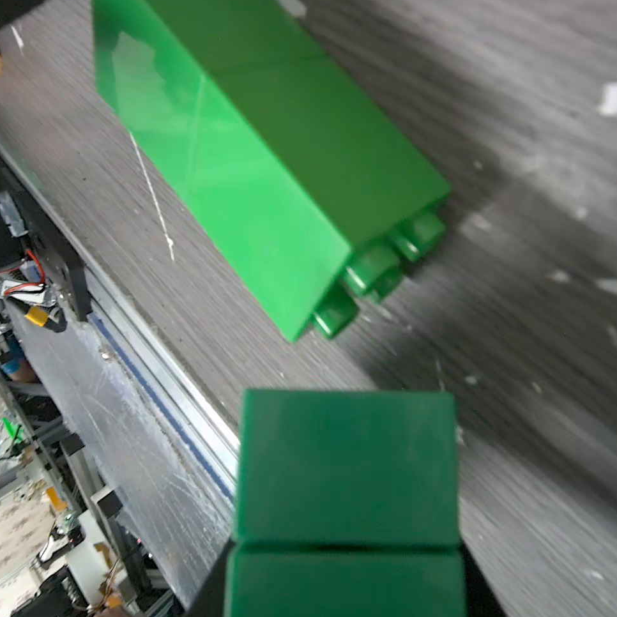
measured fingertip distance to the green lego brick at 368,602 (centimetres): 3.7
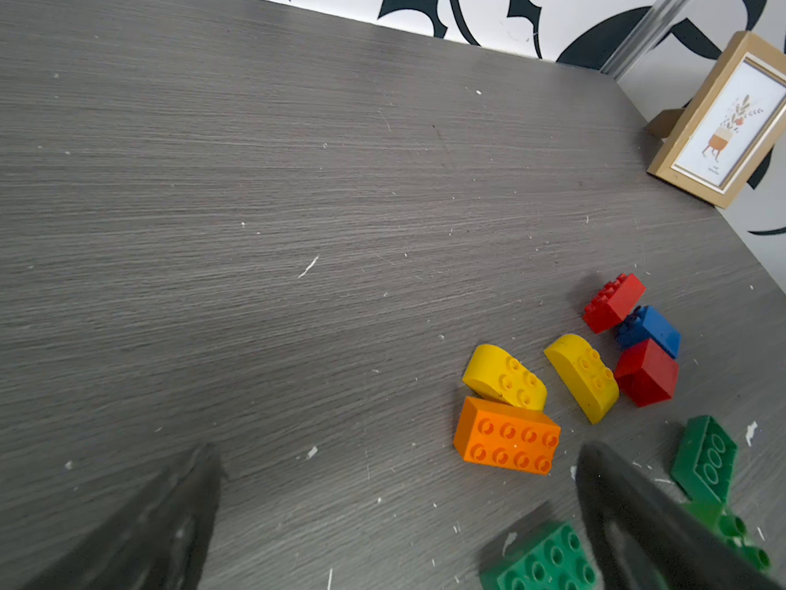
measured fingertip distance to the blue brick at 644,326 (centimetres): 33.0
